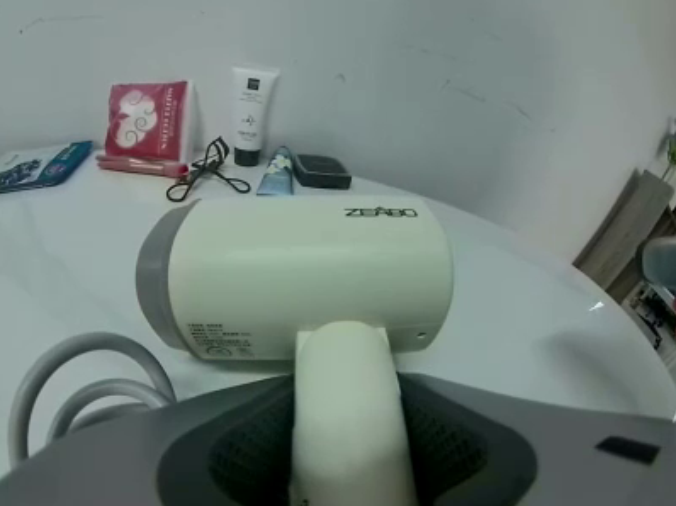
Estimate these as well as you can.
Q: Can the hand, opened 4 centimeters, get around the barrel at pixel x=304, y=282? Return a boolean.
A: False
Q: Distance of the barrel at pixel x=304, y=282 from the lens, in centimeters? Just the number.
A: 9.1
